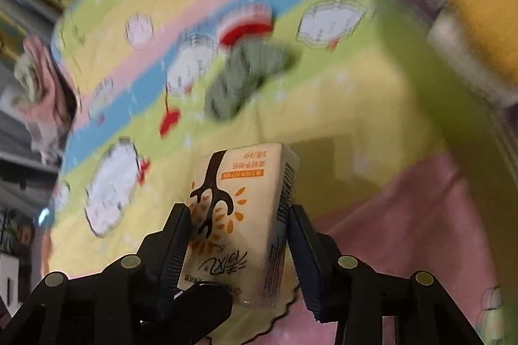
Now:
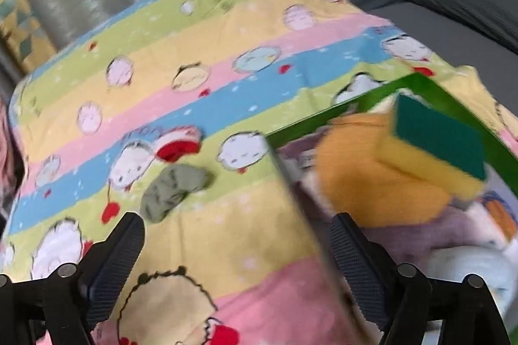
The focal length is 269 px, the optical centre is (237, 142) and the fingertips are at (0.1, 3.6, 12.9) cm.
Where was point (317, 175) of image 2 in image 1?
[456, 17]
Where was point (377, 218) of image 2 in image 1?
out of view
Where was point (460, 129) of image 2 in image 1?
out of view
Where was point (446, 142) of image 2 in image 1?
out of view
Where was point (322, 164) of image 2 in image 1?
[459, 2]
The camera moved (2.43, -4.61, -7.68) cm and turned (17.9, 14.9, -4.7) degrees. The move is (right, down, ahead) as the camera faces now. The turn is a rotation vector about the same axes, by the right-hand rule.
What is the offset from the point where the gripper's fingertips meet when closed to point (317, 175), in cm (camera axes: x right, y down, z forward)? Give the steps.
Same point in image 1: (456, 17)
Lens distortion: too large to triangulate
Estimated depth ≈ 19.9 cm
Right of the camera ≈ 6.2 cm
Down from the camera ≈ 2.5 cm
From the fingertips = (right, down, depth) - fingertips = (6.2, 2.5, 19.9) - (0.1, 3.6, 12.9) = (6.1, -1.1, 7.0) cm
Is that point where the fingertips would close? no
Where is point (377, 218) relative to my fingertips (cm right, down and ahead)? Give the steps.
Same point in image 1: out of view, so can't triangulate
Estimated depth ≈ 16.9 cm
Right of the camera ≈ 10.1 cm
Down from the camera ≈ 5.5 cm
From the fingertips = (right, down, depth) - fingertips = (10.1, 5.5, 16.9) - (0.1, 3.6, 12.9) = (10.0, 1.9, 4.0) cm
Is that point where the fingertips would close? no
